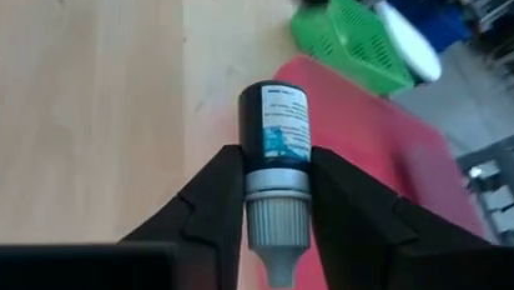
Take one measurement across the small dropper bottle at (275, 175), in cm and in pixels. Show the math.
Real span ≈ 4.9 cm
Opposite edges: (275, 81), (275, 289)
Apparent span = 289 - 81 = 208 px
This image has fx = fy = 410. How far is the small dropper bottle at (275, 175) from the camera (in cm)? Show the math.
Distance from the camera = focal length × real span / apparent span = 410 × 4.9 / 208 = 9.7 cm
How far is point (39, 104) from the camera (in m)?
0.23
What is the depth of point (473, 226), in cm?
39.3
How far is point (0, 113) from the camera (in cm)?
20.9
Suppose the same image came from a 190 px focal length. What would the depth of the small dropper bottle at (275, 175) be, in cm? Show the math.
Distance from the camera = focal length × real span / apparent span = 190 × 4.9 / 208 = 4.5 cm
